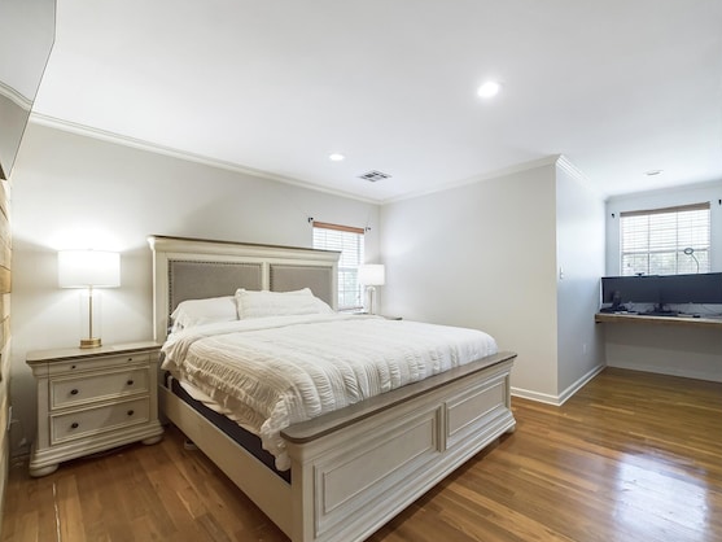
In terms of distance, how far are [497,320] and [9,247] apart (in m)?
4.22

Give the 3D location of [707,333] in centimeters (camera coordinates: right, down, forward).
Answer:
(428, 78, 423)

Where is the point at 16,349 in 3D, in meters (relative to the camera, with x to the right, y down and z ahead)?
(-2.45, 0.56, 2.46)

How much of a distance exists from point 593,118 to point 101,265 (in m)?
3.84

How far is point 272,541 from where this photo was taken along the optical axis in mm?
1653

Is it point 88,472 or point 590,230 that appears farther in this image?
point 590,230

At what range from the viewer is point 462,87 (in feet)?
7.22

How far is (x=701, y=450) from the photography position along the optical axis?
2.46 m

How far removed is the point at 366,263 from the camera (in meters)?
5.07

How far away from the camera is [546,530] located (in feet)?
5.57

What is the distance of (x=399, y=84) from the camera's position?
2.18 meters

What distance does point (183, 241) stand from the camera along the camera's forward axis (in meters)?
3.09

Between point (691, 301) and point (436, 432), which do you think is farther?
point (691, 301)

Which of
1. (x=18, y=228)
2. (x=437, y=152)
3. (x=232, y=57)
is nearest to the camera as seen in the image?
(x=232, y=57)

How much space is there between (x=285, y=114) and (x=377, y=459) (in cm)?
237

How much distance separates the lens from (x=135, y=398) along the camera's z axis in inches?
101

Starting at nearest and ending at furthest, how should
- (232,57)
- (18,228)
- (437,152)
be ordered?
(232,57)
(18,228)
(437,152)

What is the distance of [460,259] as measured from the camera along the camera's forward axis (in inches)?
166

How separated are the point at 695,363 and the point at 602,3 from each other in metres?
4.78

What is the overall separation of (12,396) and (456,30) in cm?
366

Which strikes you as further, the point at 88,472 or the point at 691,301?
the point at 691,301

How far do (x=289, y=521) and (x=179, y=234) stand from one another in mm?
2676

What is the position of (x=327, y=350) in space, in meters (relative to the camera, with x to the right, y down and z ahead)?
(-0.19, 0.46, 1.98)
